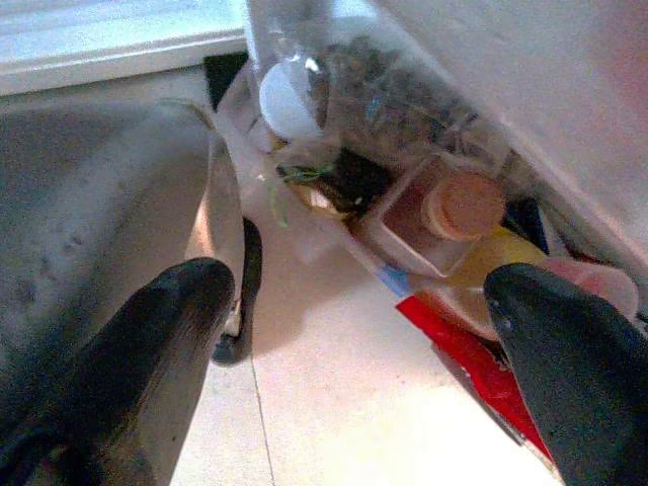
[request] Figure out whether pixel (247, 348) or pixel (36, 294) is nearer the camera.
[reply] pixel (36, 294)
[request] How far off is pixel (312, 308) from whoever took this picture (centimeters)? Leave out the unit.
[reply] 57.0
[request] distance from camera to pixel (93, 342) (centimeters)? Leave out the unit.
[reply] 6.8
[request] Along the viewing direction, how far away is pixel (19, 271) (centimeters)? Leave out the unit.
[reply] 8.5
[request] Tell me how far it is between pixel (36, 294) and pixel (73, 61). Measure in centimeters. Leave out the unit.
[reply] 56.8
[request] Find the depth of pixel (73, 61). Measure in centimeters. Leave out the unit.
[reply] 52.3
